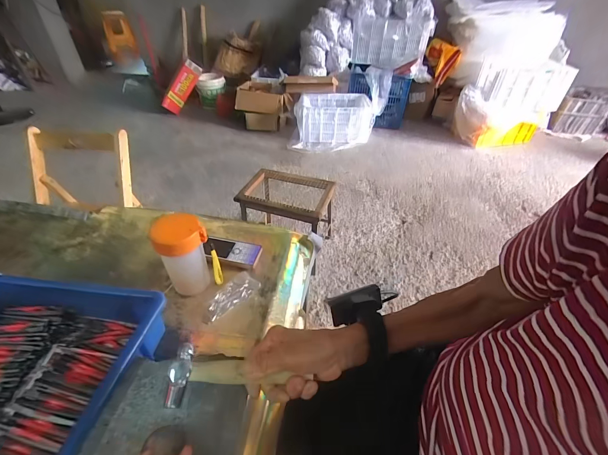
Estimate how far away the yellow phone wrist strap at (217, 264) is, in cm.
48.5
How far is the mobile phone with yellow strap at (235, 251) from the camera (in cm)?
56.5
